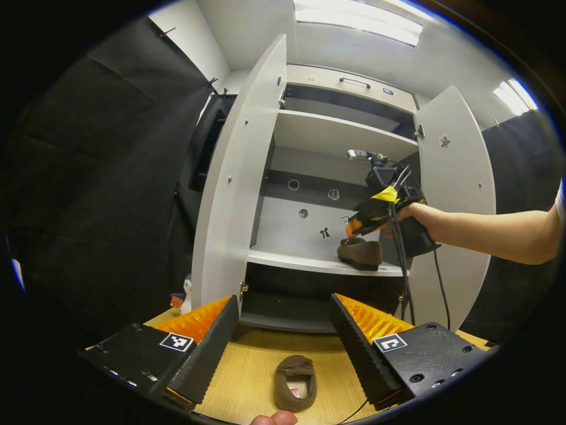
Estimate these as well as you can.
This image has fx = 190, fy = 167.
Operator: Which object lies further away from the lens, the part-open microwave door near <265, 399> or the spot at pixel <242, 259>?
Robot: I can't see the part-open microwave door here.
Operator: For this image, determine the depth of the spot at pixel <160, 121>.
Robot: Somewhere near 63.9 cm.
Operator: How far does the white shoe cabinet near <322, 133> lie from the point of view of this shot?
Robot: Close to 54.8 cm.
Operator: How far back from the lens is the spot at pixel <446, 196>?
Robot: It's about 33.0 cm away.
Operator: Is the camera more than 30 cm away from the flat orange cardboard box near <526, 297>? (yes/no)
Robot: No flat orange cardboard box in view, so I can't say.
